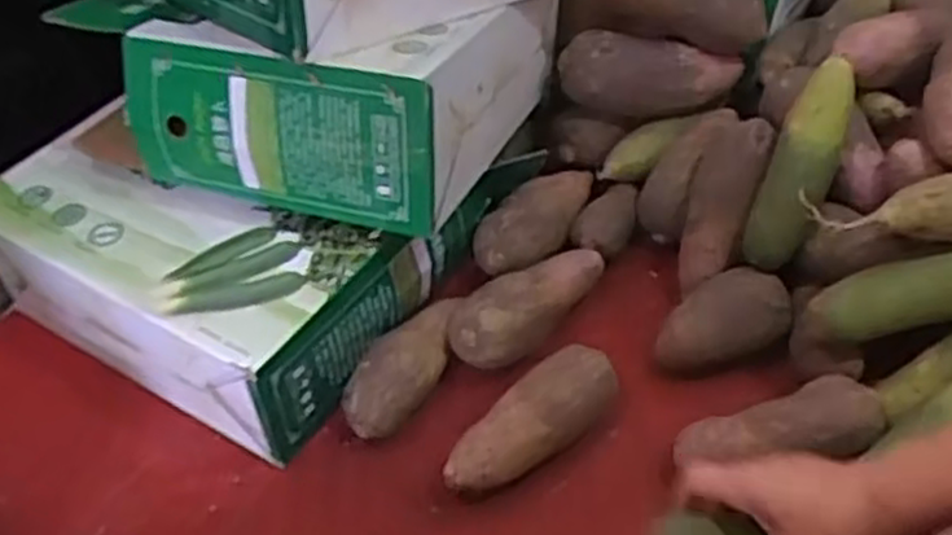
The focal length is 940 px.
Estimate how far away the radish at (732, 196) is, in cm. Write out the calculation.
Edge pixels: (746, 120), (685, 294)
Real size ≈ 16.8 cm
Size in pixels = √((746 − 685)² + (294 − 120)²) = 184 px
Depth = focal length × real size ÷ size in pixels = 940 × 16.8 ÷ 184 = 85.8 cm
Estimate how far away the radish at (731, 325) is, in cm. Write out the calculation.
Edge pixels: (654, 346), (790, 295)
Real size ≈ 12.7 cm
Size in pixels = √((790 − 654)² + (346 − 295)²) = 145 px
Depth = focal length × real size ÷ size in pixels = 940 × 12.7 ÷ 145 = 82.3 cm
